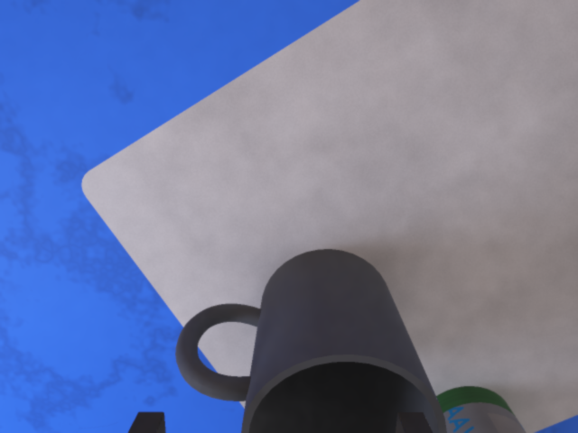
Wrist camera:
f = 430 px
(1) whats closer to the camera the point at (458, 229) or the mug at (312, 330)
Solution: The mug at (312, 330).
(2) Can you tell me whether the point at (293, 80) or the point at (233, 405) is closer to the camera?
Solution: The point at (293, 80).
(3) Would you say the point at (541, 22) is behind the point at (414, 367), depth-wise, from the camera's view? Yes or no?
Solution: Yes.
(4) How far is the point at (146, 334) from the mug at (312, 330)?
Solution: 14.3 centimetres.
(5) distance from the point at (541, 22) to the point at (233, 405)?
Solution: 28.6 centimetres.
